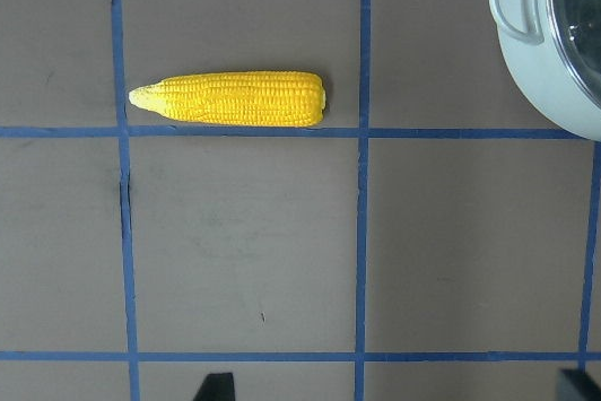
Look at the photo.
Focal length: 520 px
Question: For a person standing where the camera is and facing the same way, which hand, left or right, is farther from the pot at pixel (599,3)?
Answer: Left

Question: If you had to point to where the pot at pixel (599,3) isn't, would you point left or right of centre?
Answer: Left

